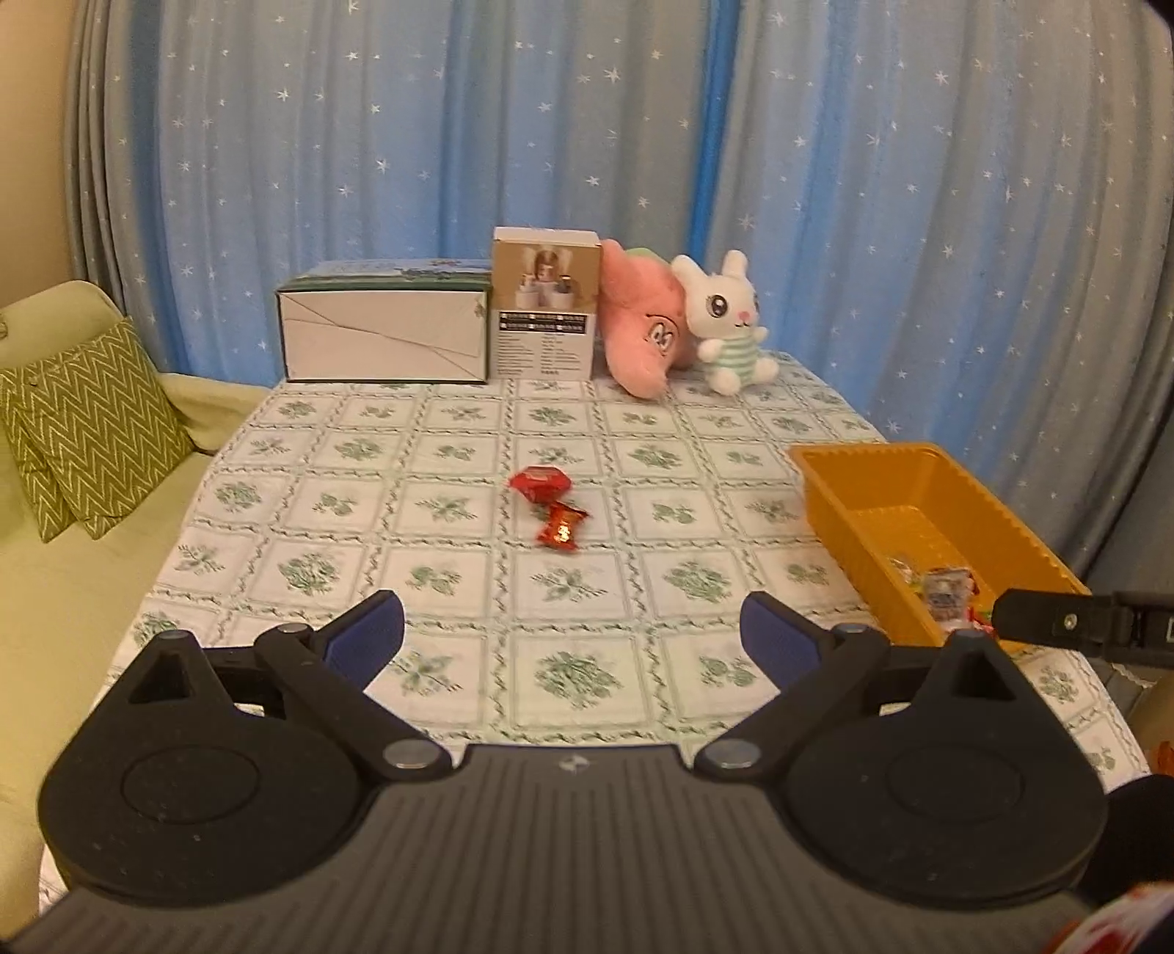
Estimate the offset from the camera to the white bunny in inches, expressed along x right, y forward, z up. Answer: (7.4, 26.4, 8.2)
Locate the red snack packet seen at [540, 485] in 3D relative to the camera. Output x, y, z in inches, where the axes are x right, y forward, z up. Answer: (-1.1, 18.1, -0.7)
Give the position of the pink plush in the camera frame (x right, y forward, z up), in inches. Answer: (3.6, 27.5, 8.8)
